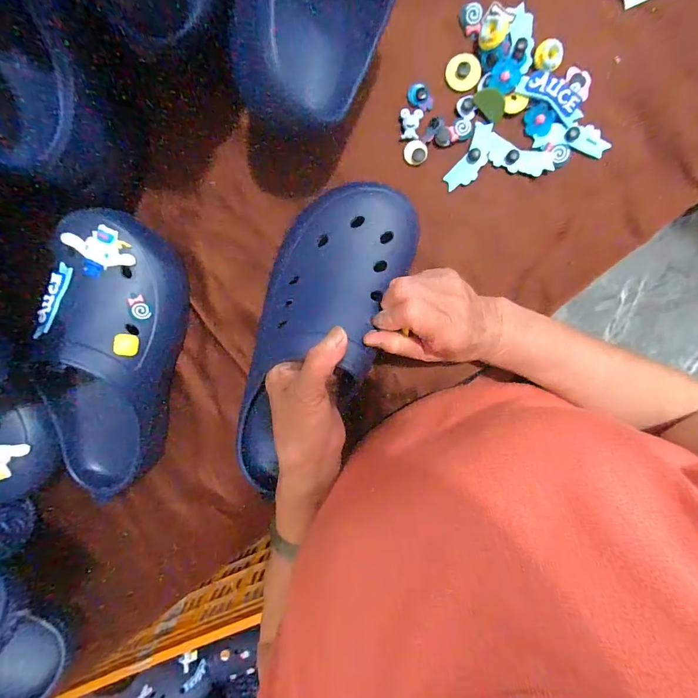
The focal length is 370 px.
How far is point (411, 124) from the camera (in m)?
0.33
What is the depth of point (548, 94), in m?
0.31
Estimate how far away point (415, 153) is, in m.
0.34
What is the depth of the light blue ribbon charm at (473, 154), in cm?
33.2
